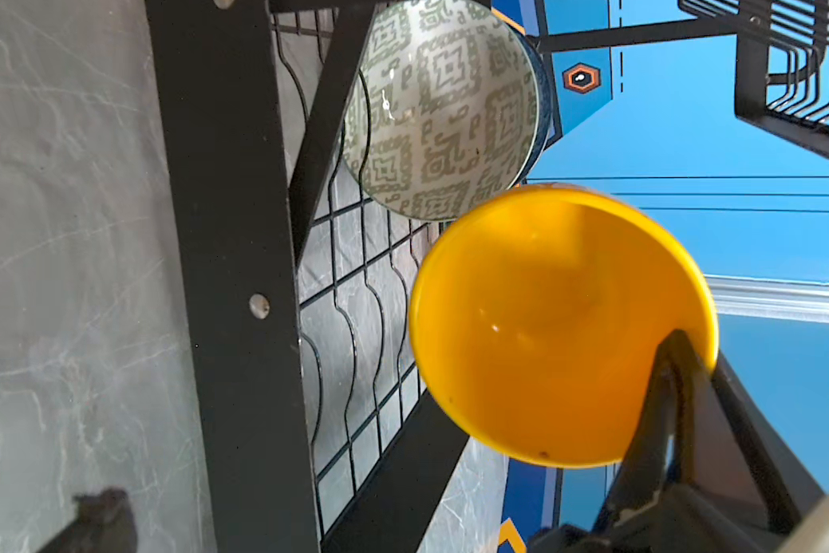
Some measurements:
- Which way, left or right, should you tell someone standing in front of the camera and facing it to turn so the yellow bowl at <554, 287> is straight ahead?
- left
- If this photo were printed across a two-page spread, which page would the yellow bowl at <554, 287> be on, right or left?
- right
